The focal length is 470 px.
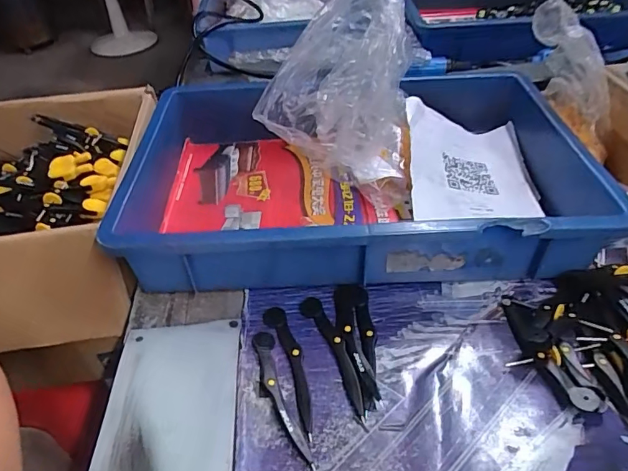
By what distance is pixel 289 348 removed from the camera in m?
0.376

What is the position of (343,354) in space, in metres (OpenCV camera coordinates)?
(0.023, 0.093, 0.371)

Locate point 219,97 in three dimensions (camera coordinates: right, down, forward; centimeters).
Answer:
(-11.2, -16.4, 56.5)

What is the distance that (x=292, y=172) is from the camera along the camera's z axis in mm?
560

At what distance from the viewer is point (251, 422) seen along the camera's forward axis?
33.4cm

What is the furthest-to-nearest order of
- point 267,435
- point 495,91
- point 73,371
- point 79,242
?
point 495,91, point 73,371, point 79,242, point 267,435

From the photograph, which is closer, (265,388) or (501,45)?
(265,388)

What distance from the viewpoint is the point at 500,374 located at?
1.183ft

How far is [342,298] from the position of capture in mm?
420

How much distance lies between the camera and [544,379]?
1.179ft

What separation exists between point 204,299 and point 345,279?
5.01 inches

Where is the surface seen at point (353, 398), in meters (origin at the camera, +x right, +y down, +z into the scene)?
(0.029, 0.121, 0.348)

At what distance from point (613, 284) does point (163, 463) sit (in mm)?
389

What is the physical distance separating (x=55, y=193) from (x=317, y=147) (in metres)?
0.272

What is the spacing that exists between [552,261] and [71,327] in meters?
0.436

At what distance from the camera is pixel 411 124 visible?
51.7 centimetres

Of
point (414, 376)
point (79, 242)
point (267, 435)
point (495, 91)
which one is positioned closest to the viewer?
point (267, 435)

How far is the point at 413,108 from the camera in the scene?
53.8 cm

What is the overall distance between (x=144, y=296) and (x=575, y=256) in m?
0.374

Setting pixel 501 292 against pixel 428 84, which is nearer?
pixel 501 292

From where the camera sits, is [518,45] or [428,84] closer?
[428,84]

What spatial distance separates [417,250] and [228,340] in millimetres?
170

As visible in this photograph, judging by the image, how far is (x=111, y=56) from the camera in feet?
7.310
